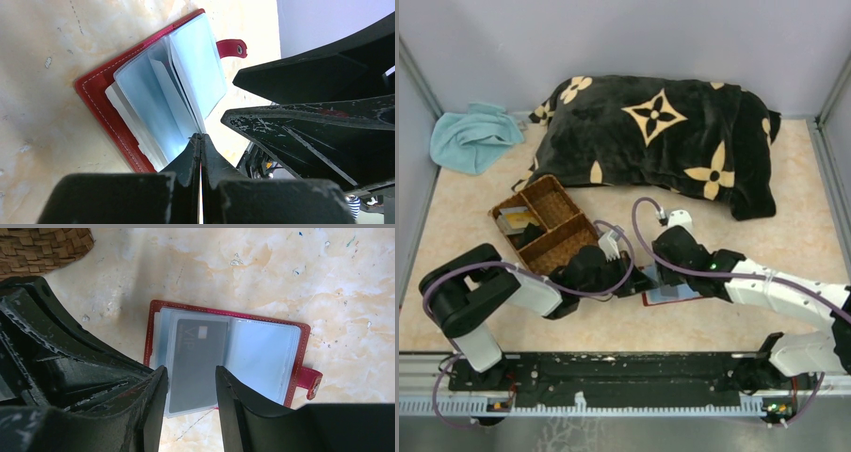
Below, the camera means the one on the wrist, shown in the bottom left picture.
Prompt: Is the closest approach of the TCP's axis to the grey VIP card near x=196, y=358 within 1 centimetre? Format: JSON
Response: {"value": false}

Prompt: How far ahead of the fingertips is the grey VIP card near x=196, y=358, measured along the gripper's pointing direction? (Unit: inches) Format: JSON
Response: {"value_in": 1.0}

